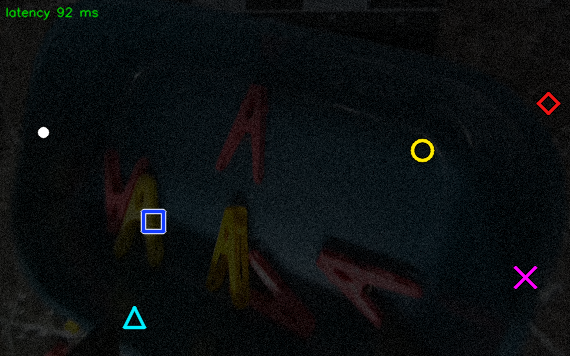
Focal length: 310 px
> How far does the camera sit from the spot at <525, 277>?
Around 12.2 cm
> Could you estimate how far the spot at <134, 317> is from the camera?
Around 17.7 cm
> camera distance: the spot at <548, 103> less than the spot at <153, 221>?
Yep
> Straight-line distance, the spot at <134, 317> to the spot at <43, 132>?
Around 11.5 cm
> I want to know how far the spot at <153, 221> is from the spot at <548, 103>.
Around 23.2 cm
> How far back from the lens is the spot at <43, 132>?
Around 16.1 cm
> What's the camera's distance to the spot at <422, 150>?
Around 18.1 cm
